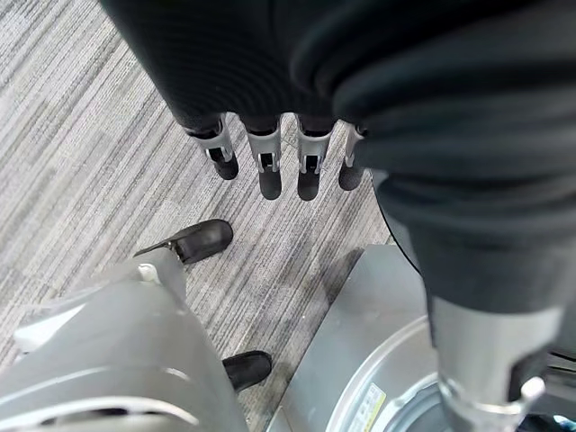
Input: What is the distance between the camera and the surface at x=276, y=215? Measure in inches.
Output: 22.2 inches.
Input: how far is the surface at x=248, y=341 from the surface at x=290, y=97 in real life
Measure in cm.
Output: My estimate is 55.2 centimetres.
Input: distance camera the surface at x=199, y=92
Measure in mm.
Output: Somewhere near 73 millimetres.
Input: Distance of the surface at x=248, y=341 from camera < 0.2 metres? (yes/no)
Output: No
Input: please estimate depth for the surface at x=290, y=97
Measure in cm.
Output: 7.1 centimetres.
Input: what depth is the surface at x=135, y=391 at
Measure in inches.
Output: I'd estimate 4.0 inches.
